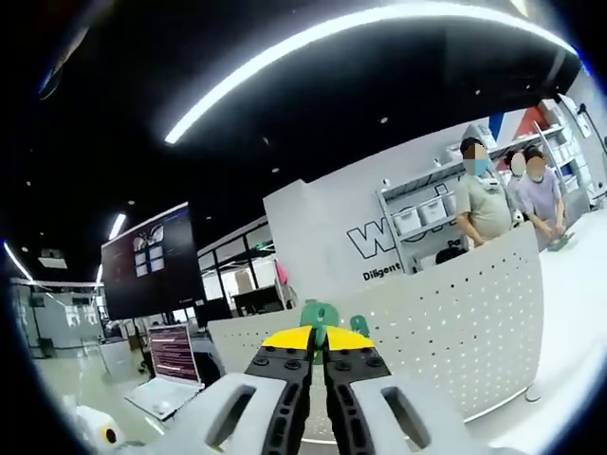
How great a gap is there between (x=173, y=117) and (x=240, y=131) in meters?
0.857

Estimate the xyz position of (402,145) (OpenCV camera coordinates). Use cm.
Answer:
(133.6, -133.8, 266.1)

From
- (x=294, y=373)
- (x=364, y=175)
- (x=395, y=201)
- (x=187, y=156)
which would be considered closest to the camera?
(x=294, y=373)

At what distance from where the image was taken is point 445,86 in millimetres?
1754

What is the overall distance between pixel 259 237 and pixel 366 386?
4.105 meters

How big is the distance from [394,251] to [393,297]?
2.502 meters

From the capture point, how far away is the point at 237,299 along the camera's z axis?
3615mm

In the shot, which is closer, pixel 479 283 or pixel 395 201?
pixel 479 283

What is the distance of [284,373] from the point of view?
59 millimetres

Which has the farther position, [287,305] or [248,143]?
[287,305]

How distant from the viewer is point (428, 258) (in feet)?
7.601

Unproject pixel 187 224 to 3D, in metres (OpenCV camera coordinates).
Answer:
(-0.426, -0.029, 0.572)

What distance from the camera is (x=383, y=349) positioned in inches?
10.53

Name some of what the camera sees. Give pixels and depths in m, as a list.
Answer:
- green hook [317, 320]: 0.119 m

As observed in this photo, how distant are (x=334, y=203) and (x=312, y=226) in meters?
0.479

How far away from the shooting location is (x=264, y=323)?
0.349 meters

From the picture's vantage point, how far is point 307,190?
304.2cm

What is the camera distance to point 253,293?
3359 millimetres
